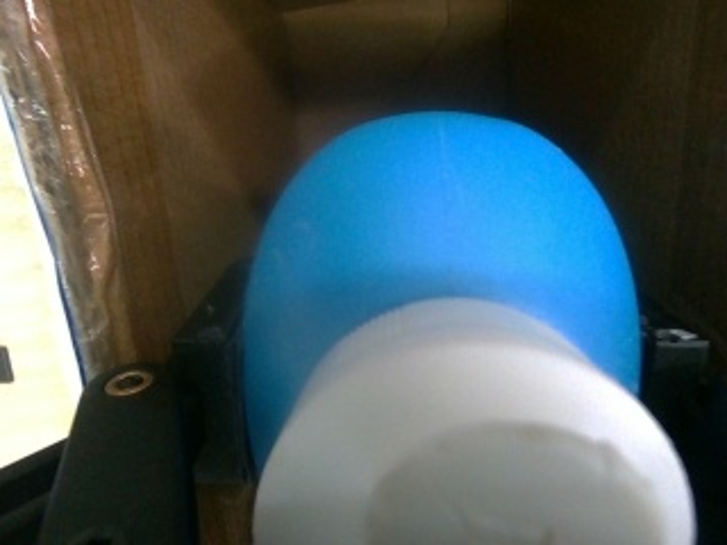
What's the camera depth reading for the point at (471, 28)? A rough figure will do.
Answer: The point at (471, 28) sits about 20 cm away.
how far away is the point at (3, 334) from the camera in this shot
A rough figure will do.
Answer: 27 cm, roughly.
Not the pixel distance, the real one: how far is the point at (471, 28) from the point at (67, 364)? A rough figure will do.
Answer: Roughly 26 cm.
Depth-wise, which is further back, the point at (26, 121) or the point at (310, 78)?
Answer: The more distant is the point at (310, 78).
